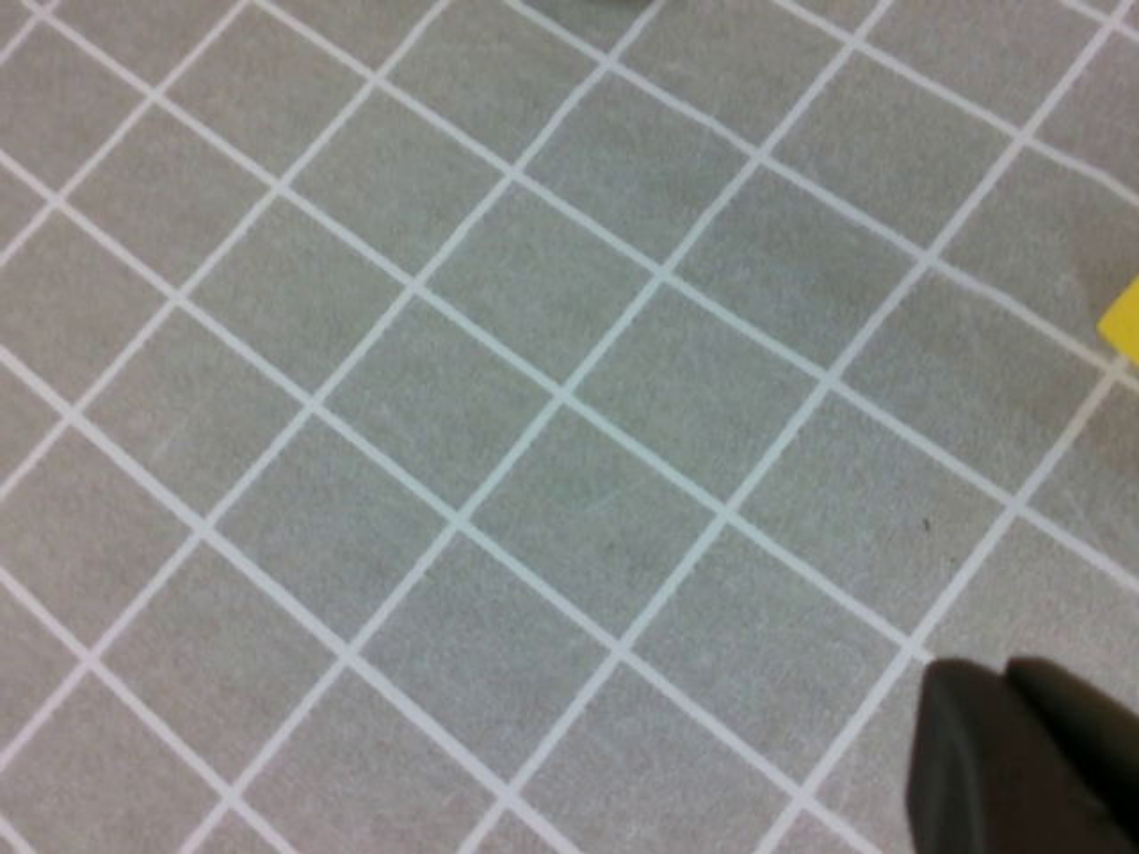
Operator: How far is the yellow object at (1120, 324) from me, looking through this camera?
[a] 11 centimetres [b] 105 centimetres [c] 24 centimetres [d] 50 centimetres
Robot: c
